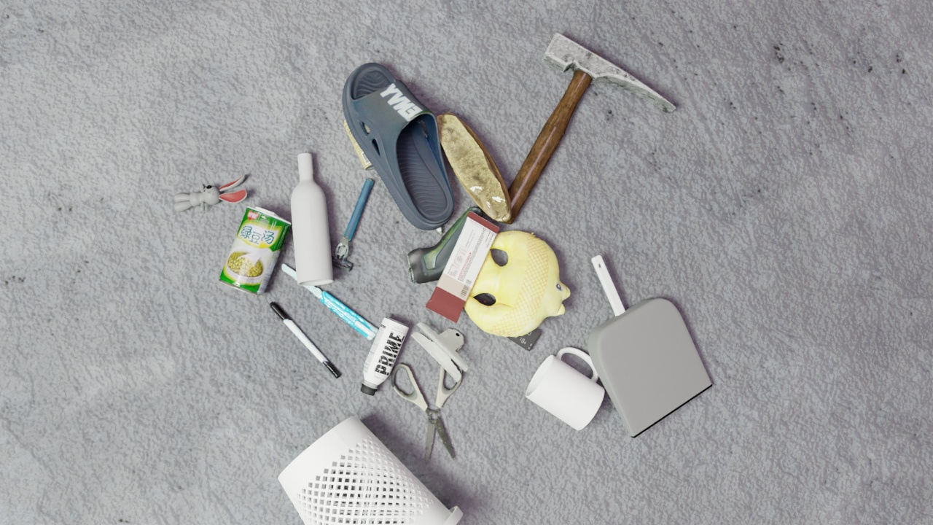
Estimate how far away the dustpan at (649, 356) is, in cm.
100.4
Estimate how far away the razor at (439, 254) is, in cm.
100.5
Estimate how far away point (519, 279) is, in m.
0.966
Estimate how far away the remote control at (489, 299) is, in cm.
102.1
